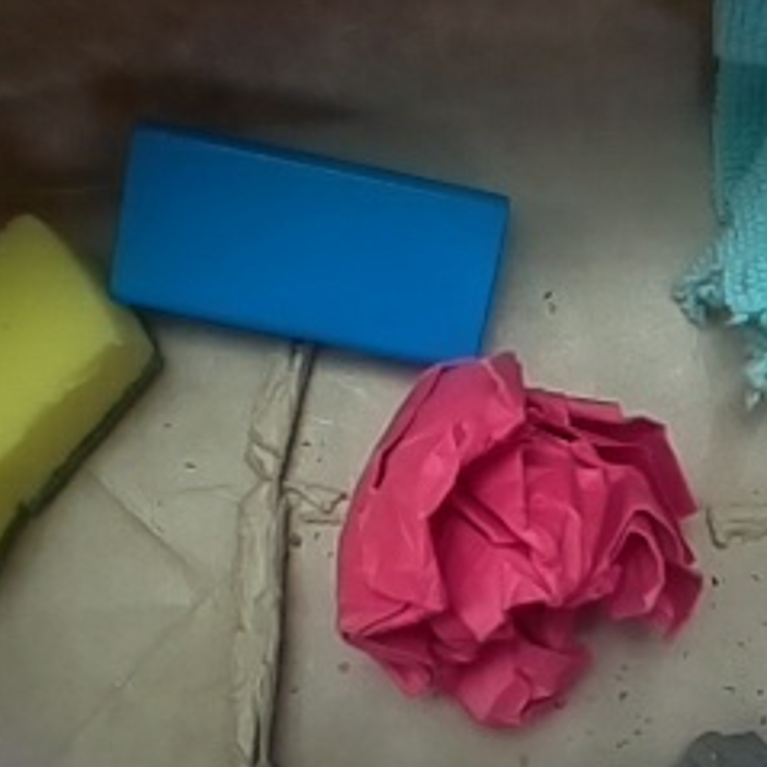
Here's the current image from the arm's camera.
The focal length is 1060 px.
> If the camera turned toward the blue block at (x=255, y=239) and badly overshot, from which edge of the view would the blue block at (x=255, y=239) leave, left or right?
Right.
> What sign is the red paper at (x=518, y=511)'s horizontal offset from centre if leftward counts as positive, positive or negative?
Negative.
